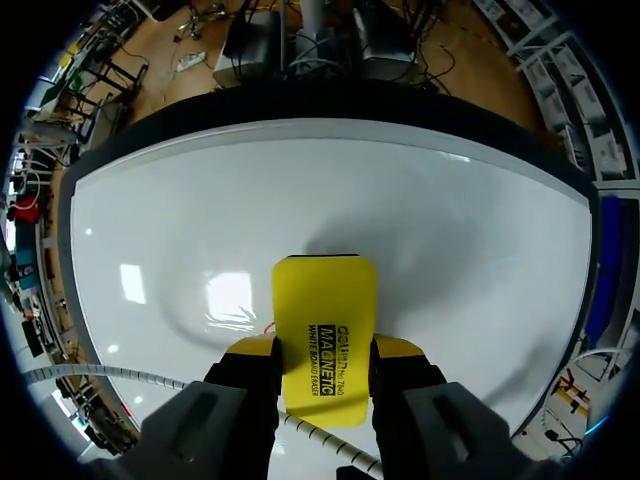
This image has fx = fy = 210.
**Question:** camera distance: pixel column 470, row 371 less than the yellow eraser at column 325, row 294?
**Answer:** No.

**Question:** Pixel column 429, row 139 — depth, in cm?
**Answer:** 12.9 cm.

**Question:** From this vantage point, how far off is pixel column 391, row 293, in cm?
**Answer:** 14.1 cm.

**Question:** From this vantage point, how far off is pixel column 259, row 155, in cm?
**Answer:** 13.4 cm.

